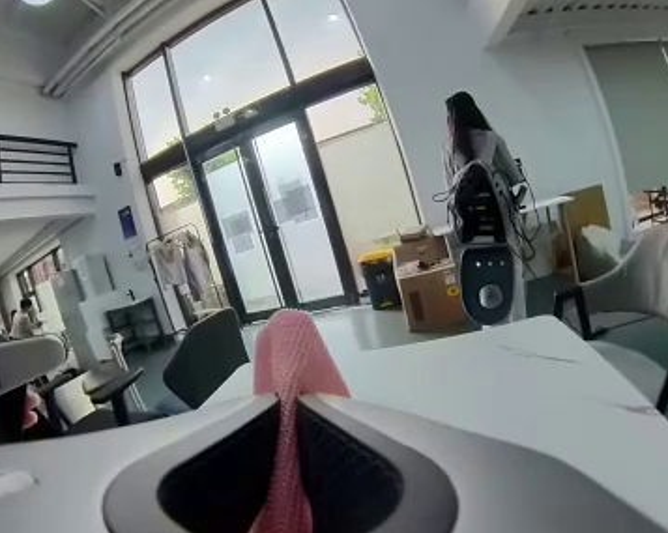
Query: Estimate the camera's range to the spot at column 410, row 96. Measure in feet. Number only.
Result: 8.0
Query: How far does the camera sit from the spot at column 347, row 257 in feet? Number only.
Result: 10.2
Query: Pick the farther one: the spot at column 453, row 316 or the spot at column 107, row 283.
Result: spot at column 107, row 283
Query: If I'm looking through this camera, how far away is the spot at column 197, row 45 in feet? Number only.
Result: 9.5
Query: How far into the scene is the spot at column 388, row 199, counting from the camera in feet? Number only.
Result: 9.5
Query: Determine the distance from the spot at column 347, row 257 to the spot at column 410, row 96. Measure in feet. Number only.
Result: 5.7
